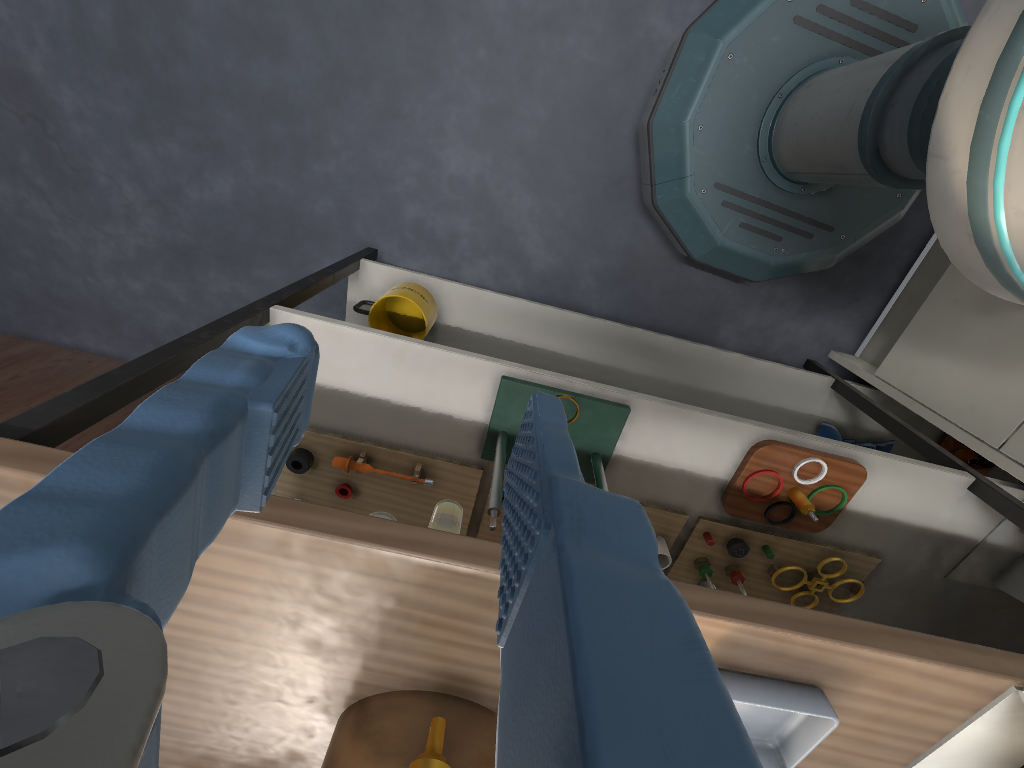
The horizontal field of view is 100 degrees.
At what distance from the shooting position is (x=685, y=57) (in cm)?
72.3

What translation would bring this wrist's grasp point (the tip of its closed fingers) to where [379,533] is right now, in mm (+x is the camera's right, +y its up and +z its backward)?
(-96, -90, -165)

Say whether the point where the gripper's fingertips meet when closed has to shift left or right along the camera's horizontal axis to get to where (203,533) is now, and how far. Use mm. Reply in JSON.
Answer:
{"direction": "left", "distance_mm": 58}

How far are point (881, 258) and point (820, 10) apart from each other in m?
0.586

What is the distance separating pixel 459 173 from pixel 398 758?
0.982 m

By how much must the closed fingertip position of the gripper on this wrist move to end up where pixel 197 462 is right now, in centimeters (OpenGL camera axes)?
(-5.1, 0.4, 7.5)

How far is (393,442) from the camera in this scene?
2.326 ft

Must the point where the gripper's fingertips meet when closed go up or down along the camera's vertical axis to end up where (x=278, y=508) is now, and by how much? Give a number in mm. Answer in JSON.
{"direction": "down", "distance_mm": 72}

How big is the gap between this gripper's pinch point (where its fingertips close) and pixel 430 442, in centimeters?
58.3

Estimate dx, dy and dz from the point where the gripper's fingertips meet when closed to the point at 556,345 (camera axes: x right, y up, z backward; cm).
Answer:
(10.2, 10.5, -86.1)

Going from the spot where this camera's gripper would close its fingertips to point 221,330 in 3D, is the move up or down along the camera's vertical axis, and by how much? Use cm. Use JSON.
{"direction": "up", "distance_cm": 8.0}

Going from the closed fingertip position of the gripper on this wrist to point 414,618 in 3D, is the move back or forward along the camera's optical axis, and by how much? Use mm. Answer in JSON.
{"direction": "forward", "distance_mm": 187}

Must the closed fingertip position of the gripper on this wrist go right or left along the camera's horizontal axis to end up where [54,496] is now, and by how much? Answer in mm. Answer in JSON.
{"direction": "left", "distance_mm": 56}

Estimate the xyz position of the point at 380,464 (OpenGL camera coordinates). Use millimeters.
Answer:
(-218, -133, -718)

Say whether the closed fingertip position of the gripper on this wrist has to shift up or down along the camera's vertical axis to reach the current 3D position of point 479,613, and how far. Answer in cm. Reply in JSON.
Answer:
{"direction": "down", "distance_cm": 15.6}

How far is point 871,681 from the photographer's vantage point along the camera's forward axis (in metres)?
0.340

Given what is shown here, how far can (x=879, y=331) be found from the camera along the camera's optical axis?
105.4cm

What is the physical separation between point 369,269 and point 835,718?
38.18 inches

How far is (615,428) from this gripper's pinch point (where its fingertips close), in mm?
541

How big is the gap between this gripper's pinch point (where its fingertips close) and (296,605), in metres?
0.292
